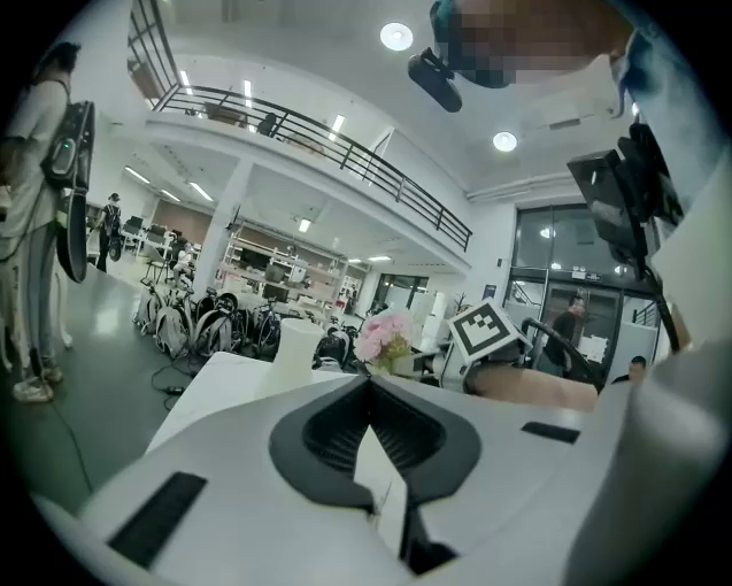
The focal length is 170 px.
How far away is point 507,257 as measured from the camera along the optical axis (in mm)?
3392

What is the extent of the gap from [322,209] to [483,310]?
12.316 feet

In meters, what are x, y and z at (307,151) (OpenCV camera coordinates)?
(-1.015, -2.464, 2.435)

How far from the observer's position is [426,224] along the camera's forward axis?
130.56 inches

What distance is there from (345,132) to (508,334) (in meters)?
6.33

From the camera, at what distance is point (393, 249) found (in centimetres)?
463.1

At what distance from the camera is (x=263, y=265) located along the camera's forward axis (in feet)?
19.90

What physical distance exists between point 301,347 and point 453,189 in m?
5.39

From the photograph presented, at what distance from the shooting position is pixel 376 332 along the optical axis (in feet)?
0.99

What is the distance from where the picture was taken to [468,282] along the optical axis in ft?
13.56

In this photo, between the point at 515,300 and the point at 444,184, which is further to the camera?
the point at 444,184

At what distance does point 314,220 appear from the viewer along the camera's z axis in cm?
408.8

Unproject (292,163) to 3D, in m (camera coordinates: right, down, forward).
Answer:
(-1.120, -1.975, 2.176)

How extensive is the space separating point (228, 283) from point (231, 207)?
1.26m

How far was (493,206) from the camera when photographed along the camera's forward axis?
385.5cm

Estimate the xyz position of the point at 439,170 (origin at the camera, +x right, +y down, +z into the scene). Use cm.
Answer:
(190.8, -318.7, 377.2)

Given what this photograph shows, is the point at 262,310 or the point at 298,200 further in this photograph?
the point at 298,200

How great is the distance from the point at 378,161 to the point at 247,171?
235.8 centimetres

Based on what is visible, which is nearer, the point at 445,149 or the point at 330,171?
the point at 330,171

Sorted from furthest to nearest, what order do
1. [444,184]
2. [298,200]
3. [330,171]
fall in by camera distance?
1. [444,184]
2. [298,200]
3. [330,171]

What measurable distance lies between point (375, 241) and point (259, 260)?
14.968ft

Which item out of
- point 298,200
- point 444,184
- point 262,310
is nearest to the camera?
point 262,310

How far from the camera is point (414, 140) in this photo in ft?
10.65
